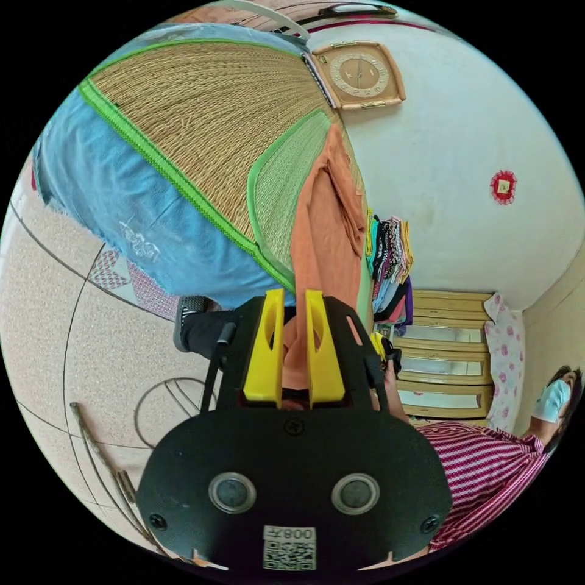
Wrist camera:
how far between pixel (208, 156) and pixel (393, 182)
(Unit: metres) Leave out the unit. 1.414
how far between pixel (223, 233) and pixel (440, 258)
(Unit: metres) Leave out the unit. 2.237
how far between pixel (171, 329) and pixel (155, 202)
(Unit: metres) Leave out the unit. 0.764
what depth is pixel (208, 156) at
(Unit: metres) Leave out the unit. 0.155
